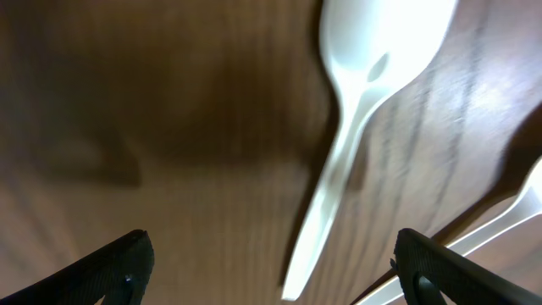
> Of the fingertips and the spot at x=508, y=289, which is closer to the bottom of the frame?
the spot at x=508, y=289
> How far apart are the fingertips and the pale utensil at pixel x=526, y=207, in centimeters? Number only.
10.9
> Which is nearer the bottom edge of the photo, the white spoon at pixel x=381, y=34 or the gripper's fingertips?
the gripper's fingertips
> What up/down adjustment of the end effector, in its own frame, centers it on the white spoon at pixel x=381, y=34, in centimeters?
6.9 up
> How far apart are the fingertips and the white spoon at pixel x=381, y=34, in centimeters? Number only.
7.9
